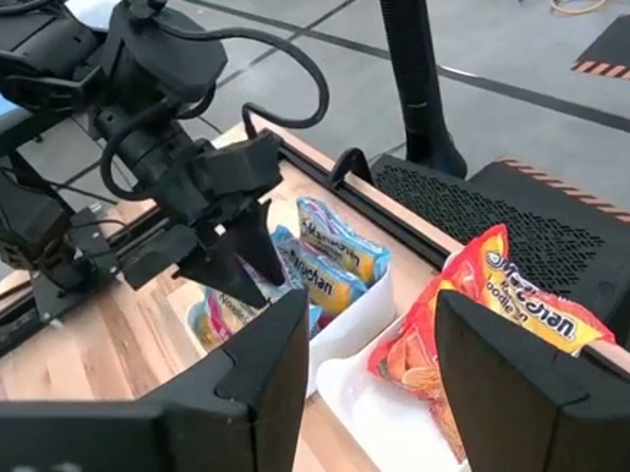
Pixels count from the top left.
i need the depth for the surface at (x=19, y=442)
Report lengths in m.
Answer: 0.04 m.
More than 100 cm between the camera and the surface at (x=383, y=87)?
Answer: Yes.
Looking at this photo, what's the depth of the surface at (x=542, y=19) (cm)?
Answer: 246 cm.
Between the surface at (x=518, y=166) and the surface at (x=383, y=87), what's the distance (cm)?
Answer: 94 cm.
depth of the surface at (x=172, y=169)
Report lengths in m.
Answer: 0.38 m.
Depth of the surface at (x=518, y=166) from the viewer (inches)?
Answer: 70 in.
